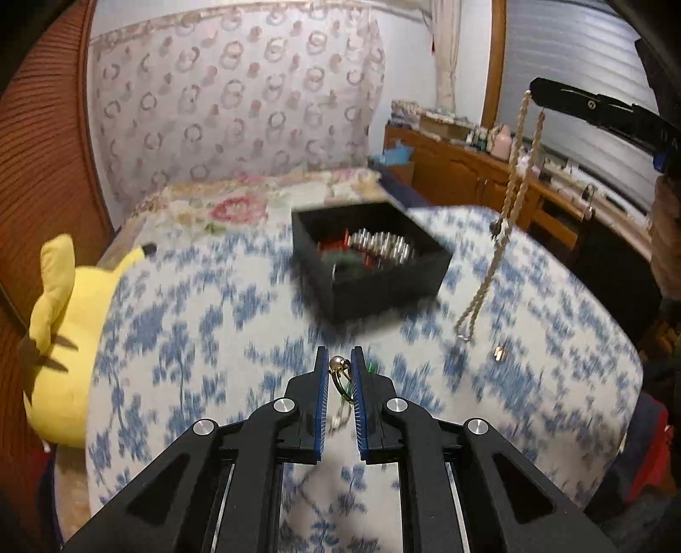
Pixel (367,154) is how far from the bed at (213,340), in cm? Roughly is fine. Format: JSON

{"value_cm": 228}

I want to know how far pixel (327,174) is from pixel (461,137). In cm, please. Roughly is fine. Format: JSON

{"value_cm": 104}

Which is further off, the bed at (213,340) or pixel (404,149)? Format: JSON

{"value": "pixel (404,149)"}

